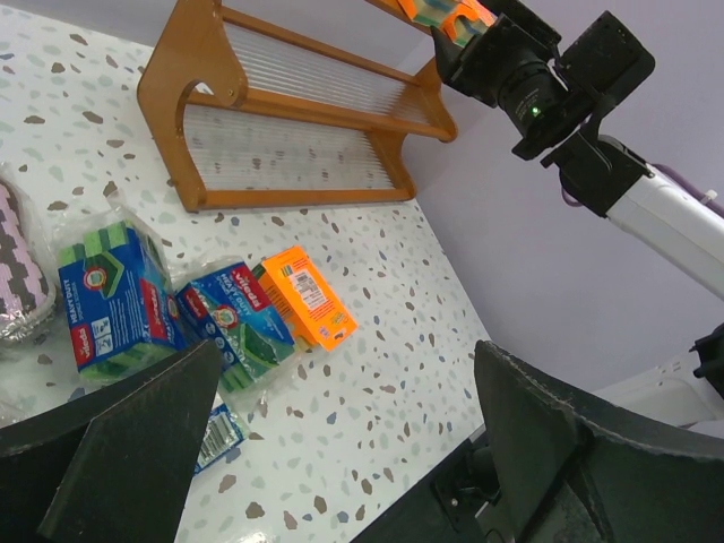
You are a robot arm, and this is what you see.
- Which of the spot at pixel [566, 27] and the spot at pixel [322, 522] is at the front, depth-wise?
(1) the spot at pixel [566, 27]
(2) the spot at pixel [322, 522]
- (2) the spot at pixel [322, 522]
- In this picture, how far from the camera is the spot at pixel [40, 335]?
(1) 82.6 centimetres
(2) 35.8 centimetres
(3) 125.4 centimetres
(4) 54.4 centimetres
- (2) 35.8 centimetres
- Could you check which is nearer to the camera, the spot at pixel [300, 378] or the spot at pixel [617, 93]?
(1) the spot at pixel [300, 378]
(2) the spot at pixel [617, 93]
- (2) the spot at pixel [617, 93]
- Who is nearer to the camera, the spot at pixel [487, 490] or the spot at pixel [205, 459]?
(1) the spot at pixel [205, 459]
(2) the spot at pixel [487, 490]
- (1) the spot at pixel [205, 459]
- Not the pixel distance, the real one: how far is the spot at pixel [617, 93] from the spot at pixel [322, 522]?
(1) 28.2 centimetres
(2) 15.6 centimetres
(3) 50.8 centimetres
- (3) 50.8 centimetres
- I'd like to know the distance between the spot at pixel [566, 27] and the spot at pixel [40, 335].
(1) 176.2 centimetres
(2) 87.7 centimetres
(3) 711.2 centimetres
(4) 354.0 centimetres
- (2) 87.7 centimetres
